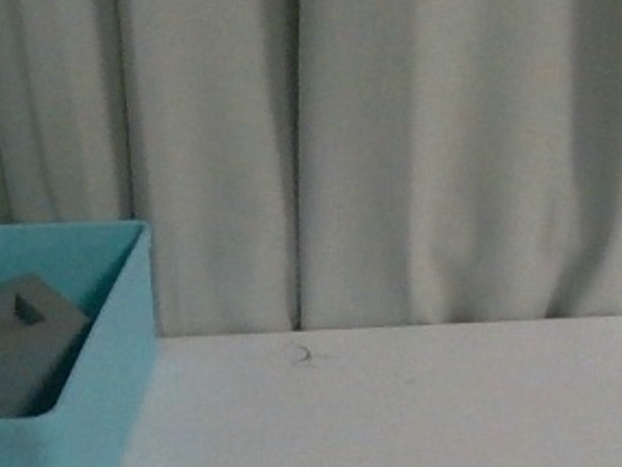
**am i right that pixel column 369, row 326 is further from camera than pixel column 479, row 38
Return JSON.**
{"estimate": true}

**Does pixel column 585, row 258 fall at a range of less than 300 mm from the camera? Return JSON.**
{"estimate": false}

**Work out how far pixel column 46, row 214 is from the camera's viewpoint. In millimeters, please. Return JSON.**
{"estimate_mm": 608}

